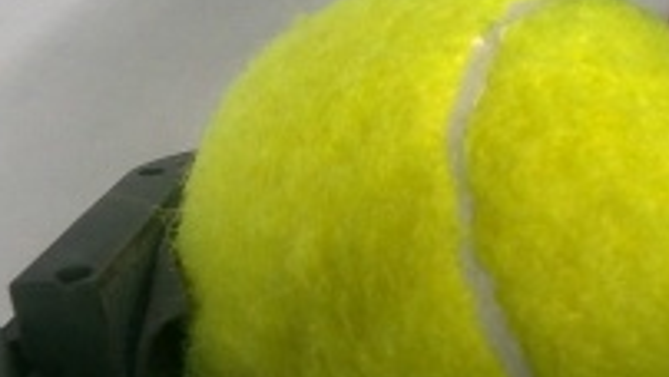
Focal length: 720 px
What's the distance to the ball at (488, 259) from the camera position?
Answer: 58 mm.
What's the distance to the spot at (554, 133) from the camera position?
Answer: 59 mm.
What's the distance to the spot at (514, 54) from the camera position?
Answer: 62 mm.
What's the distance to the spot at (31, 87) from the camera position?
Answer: 151 mm.
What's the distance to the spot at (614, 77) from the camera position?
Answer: 61 mm.
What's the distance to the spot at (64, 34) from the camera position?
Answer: 151 mm.
